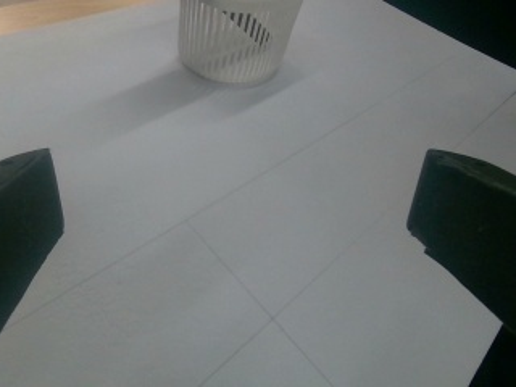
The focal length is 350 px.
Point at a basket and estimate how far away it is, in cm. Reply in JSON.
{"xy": [239, 37], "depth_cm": 32.6}
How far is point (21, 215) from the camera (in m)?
0.071
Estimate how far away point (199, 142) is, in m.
0.316
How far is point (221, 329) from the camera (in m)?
0.218
